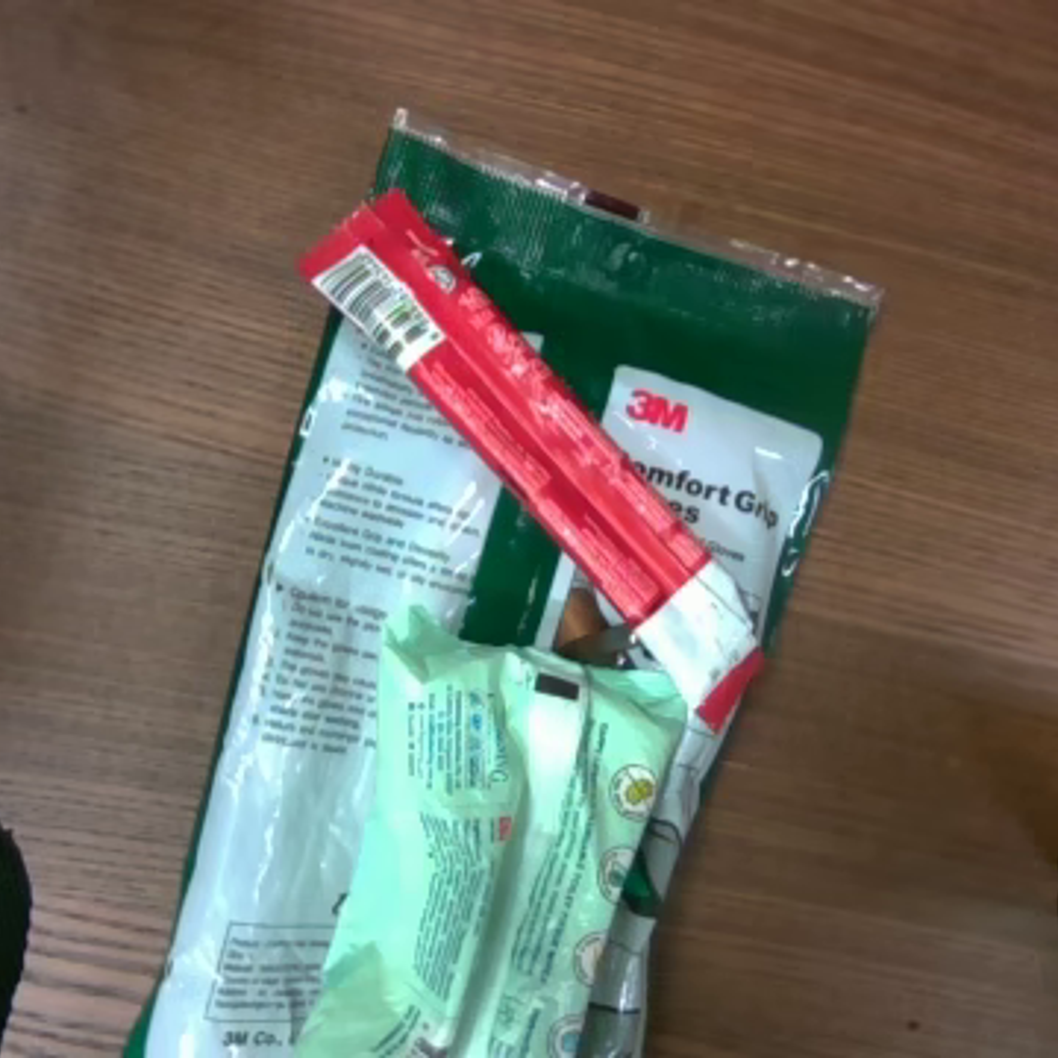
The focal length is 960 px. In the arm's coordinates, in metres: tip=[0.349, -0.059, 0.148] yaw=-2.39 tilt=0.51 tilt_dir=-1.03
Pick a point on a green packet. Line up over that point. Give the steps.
Green packet: pixel (527, 739)
Spot straight below the gripper: (499, 700)
Error right in the image ≈ 0.006 m
Error up in the image ≈ -0.010 m
Image right, in the arm's axes = (cos(yaw), sin(yaw)) = (cos(-2.39), sin(-2.39)) = (-0.731, -0.683)
Image up, in the arm's axes = (-sin(yaw), cos(yaw)) = (0.683, -0.731)
Move = error right * image right + error up * image up = 0.006 * (-0.731, -0.683) + (-0.010) * (0.683, -0.731) = (-0.011, 0.003) m
Target = tip + move = (0.349, -0.059) + (-0.011, 0.003) = (0.338, -0.056) m
Distance to move = sqrt((-0.011)^2 + 0.003^2) = 0.011 m
Lined up to begin with (within 0.02 m)? 0.011 < 0.02, so yes
